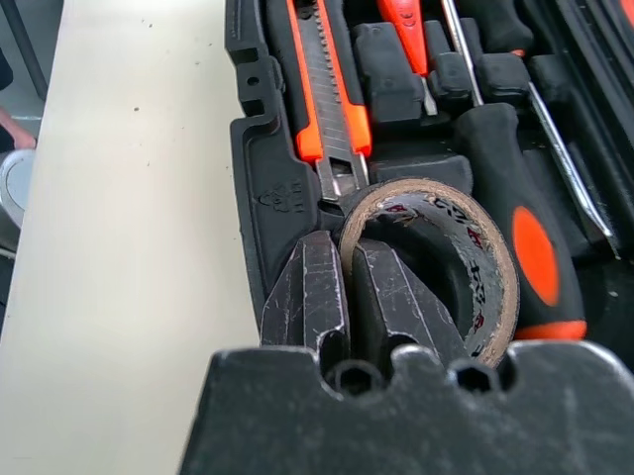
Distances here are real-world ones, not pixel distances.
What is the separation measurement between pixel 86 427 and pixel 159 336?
0.037 metres

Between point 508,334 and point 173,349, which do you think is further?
point 173,349

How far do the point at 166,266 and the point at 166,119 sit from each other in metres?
0.074

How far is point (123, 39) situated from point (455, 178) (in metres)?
0.185

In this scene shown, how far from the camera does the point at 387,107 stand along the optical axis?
158 mm

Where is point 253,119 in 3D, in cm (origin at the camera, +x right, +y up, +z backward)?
(-2.3, 4.5, -14.7)

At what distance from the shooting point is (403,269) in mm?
80

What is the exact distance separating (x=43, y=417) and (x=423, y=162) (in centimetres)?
16.2

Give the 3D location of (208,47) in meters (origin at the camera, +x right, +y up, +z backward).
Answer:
(-0.055, 0.100, -0.202)

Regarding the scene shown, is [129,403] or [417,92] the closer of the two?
[129,403]

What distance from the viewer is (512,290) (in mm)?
97

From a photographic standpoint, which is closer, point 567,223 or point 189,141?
point 567,223

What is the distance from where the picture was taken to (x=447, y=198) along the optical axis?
0.318 ft

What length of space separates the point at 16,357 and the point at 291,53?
16.0 cm

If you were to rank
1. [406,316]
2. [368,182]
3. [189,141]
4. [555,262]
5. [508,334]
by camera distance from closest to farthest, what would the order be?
[406,316] → [508,334] → [555,262] → [368,182] → [189,141]

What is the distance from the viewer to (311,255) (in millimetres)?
84

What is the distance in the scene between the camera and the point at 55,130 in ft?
0.599

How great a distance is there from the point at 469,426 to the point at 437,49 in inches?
6.49

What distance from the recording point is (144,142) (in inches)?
7.05

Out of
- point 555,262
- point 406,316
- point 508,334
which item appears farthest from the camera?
point 555,262

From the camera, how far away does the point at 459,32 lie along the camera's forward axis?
0.170 metres

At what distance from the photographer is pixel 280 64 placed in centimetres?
16.7

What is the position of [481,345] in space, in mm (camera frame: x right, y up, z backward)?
(41, -27, -97)
